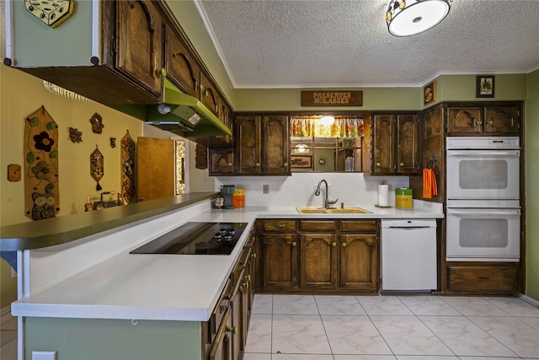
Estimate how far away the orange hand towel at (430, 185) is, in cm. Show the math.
Opposite edges: (429, 168), (429, 198)
True span ≈ 34.7 cm
Apparent span = 198 - 168 = 30 px
Focal length ≈ 260 px
Distance from the camera = focal length * true span / apparent span = 260 * 34.7 / 30 = 300.7 cm
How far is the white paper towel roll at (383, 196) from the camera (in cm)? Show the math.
Opposite edges: (383, 183), (383, 207)
True span ≈ 30.5 cm
Apparent span = 207 - 183 = 24 px
Distance from the camera = focal length * true span / apparent span = 260 * 30.5 / 24 = 330.4 cm
